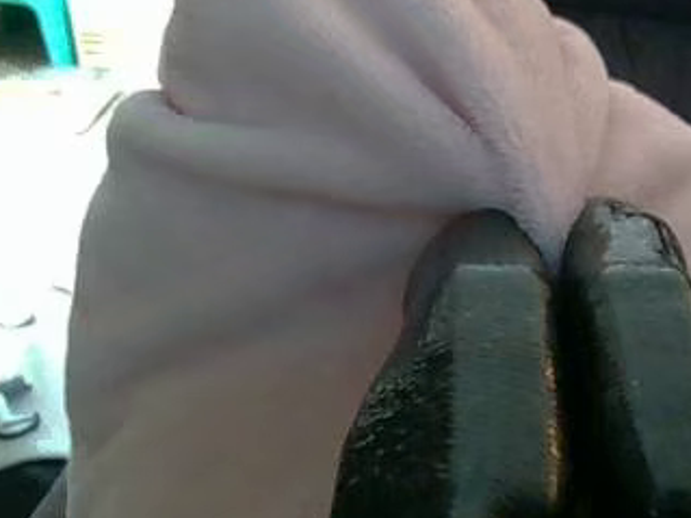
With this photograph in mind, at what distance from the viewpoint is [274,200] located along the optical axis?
115mm

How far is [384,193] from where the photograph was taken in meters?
0.10

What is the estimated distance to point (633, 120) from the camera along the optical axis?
0.12 metres

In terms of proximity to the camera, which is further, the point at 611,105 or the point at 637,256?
the point at 611,105

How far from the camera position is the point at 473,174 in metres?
0.10

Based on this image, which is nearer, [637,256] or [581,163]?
[637,256]

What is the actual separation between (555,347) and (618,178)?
58 mm

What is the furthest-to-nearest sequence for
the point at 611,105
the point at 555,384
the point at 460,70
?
the point at 611,105, the point at 460,70, the point at 555,384

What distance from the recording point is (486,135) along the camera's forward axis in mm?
97

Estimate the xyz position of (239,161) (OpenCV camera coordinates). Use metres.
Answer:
(-0.013, -0.013, 0.116)

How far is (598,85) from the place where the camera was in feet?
0.41

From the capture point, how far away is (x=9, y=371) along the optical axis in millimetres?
1063

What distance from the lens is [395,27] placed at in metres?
0.11

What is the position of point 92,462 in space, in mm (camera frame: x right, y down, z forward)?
(-35, 28, 131)

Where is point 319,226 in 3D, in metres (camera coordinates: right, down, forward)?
(-0.003, -0.004, 0.112)

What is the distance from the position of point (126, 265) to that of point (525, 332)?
3.10 inches

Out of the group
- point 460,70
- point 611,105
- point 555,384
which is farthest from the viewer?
point 611,105

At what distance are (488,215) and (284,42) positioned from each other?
0.04 meters

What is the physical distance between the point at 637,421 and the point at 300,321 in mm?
62

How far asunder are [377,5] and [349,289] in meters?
0.04

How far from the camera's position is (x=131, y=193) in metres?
0.13

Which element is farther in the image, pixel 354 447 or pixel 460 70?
pixel 460 70
